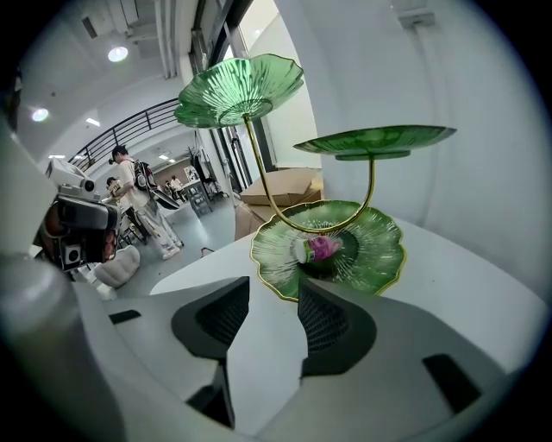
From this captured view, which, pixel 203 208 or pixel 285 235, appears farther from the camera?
pixel 203 208

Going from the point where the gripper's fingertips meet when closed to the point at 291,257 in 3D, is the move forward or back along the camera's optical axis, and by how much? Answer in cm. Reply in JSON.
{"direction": "forward", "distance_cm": 11.3}

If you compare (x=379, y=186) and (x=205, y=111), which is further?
(x=379, y=186)

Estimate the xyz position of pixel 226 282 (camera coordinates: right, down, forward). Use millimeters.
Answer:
(-32, 45, 81)

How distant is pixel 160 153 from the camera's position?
3208mm

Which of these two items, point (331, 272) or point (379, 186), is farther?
point (379, 186)

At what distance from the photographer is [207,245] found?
5.807 feet

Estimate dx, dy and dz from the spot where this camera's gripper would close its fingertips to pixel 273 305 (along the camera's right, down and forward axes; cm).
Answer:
(0.9, 7.9, 6.6)

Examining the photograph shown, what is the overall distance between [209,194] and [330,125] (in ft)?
11.82

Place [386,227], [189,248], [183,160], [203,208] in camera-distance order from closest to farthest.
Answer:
[386,227], [189,248], [203,208], [183,160]

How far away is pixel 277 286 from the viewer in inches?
5.72

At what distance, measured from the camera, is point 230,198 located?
3269mm

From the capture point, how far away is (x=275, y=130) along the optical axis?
42.05 inches

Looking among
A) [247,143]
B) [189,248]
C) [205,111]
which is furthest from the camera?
[189,248]

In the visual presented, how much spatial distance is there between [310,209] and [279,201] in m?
0.16

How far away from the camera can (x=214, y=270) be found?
0.26m

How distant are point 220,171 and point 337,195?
3.55 metres

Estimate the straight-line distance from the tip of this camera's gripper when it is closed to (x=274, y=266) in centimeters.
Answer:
8.8

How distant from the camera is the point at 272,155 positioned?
1270mm

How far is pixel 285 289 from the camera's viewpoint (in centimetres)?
14.0

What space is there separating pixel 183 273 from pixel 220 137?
285.7 cm

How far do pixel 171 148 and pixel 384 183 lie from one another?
5.18 meters

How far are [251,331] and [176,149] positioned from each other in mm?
5092

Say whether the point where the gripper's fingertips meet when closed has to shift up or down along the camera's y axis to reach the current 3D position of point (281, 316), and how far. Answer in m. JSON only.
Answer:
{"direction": "down", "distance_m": 0.086}

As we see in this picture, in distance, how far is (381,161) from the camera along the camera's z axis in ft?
0.89

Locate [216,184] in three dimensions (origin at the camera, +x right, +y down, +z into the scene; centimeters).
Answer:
(-156.7, -91.1, 338.5)

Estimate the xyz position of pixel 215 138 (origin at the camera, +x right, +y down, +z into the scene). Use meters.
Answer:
(-1.481, -2.030, 2.903)
